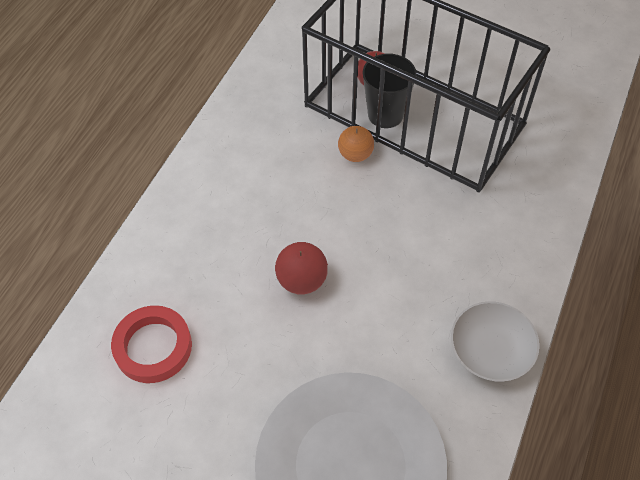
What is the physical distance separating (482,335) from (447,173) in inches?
11.53

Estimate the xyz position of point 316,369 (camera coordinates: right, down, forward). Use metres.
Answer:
(-0.005, 0.186, 1.130)

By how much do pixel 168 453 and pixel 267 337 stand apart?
21.4cm

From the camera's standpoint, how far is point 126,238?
125.3 cm

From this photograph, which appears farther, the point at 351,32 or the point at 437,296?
the point at 351,32

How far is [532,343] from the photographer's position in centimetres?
112.6

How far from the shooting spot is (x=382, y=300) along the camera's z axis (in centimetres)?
118.9

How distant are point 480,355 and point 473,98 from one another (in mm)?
487

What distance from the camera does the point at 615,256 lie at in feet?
7.165

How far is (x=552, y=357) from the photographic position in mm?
2023

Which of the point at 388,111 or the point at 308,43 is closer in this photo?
the point at 388,111

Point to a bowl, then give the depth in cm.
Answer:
[495, 341], 114.7 cm

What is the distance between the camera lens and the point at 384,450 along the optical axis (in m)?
1.062

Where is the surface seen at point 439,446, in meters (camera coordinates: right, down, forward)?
(0.160, 0.276, 1.053)

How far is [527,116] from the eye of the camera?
134.8 centimetres

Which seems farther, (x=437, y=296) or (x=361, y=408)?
(x=437, y=296)

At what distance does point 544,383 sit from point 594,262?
1.320 ft

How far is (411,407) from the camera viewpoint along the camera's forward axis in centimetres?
108.4
